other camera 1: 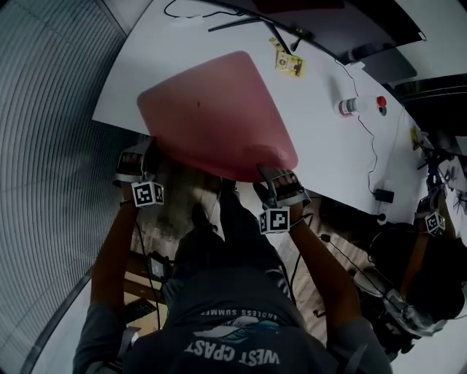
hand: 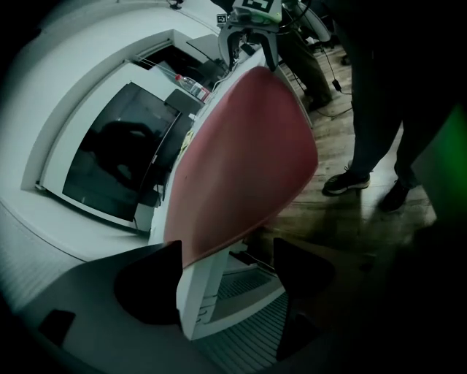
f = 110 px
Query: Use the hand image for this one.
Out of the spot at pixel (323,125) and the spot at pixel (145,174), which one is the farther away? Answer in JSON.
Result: {"value": "spot at pixel (323,125)"}
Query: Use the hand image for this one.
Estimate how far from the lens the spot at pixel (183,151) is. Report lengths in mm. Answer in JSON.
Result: {"value_mm": 488}
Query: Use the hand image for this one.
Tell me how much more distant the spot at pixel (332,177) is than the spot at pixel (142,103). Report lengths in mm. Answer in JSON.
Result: {"value_mm": 208}
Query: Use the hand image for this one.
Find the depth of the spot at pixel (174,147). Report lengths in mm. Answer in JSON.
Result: {"value_mm": 617}
